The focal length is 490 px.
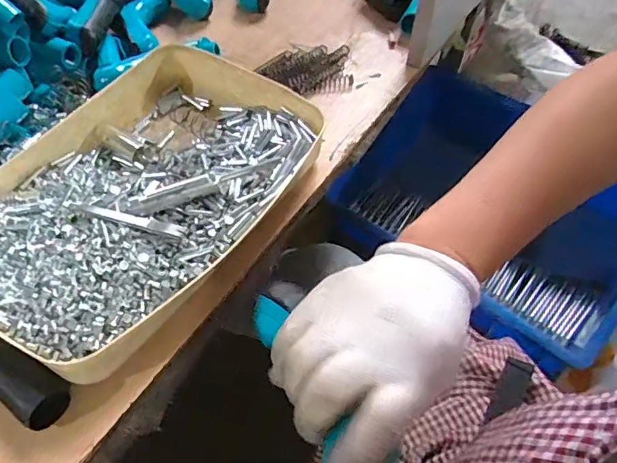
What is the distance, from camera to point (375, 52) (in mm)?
611

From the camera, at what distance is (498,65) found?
2.805 feet

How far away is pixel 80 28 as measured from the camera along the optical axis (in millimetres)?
552

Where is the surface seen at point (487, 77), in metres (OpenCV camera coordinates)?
(0.302, -0.260, 0.867)

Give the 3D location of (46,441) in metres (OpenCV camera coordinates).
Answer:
(-0.183, 0.147, 0.328)

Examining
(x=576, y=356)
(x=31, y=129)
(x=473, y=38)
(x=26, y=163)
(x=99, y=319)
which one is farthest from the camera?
(x=473, y=38)

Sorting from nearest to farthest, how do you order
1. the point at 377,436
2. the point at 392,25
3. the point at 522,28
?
the point at 377,436
the point at 392,25
the point at 522,28

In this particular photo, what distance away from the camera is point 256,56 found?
63.5cm

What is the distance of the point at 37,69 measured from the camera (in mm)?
540

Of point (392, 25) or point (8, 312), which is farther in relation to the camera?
point (392, 25)

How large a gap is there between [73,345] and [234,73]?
32.3 cm

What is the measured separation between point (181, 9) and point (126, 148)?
11.06 inches

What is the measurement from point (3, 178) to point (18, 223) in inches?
2.00

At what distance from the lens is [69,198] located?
0.445 m

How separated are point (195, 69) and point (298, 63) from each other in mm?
123

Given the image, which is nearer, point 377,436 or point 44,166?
point 377,436

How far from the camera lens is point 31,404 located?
0.318 metres

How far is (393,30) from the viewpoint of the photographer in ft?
2.108

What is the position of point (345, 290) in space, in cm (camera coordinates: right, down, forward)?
(1.9, 3.1, 25.8)

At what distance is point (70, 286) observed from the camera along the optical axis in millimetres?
361

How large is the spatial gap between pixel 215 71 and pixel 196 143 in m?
0.093

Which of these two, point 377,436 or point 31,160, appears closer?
point 377,436

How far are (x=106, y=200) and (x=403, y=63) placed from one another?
1.250 ft
